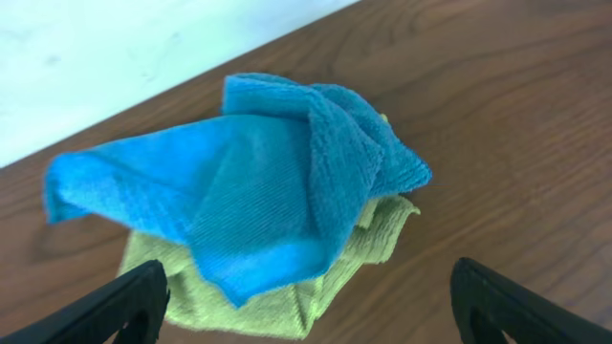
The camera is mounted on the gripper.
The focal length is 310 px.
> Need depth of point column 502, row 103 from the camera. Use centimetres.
That's 24.0 cm.
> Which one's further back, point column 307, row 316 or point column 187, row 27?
Point column 187, row 27 is farther.
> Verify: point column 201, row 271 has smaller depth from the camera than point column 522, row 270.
yes
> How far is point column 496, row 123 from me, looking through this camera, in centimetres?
23.5 cm.
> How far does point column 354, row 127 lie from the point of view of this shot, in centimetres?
Around 18.5 cm.
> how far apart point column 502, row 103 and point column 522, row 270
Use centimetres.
~12.5 cm
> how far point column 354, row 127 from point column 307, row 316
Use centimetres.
Just about 12.0 cm.
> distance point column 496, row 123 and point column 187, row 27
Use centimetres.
About 25.8 cm.
